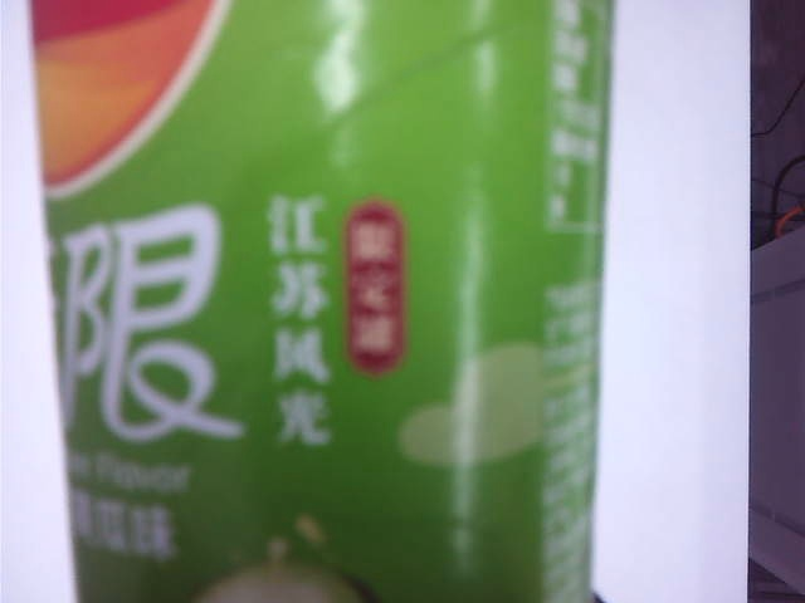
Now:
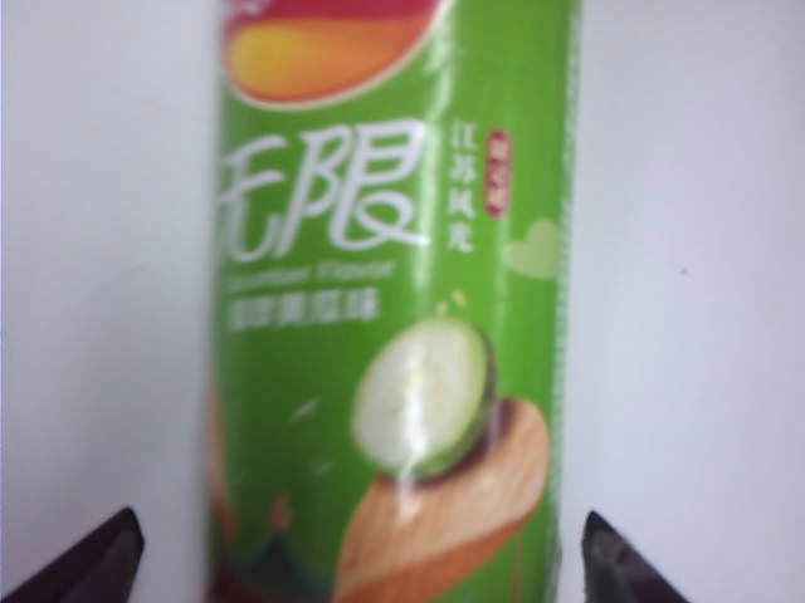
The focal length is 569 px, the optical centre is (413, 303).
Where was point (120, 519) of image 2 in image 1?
on the gripper
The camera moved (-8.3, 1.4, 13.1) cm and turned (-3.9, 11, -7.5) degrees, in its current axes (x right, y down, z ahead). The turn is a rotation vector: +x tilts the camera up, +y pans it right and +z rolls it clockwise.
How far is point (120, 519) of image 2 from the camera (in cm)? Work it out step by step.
Same point in image 1: it moves with the camera, so can't triangulate
Estimated depth ≈ 9.1 cm
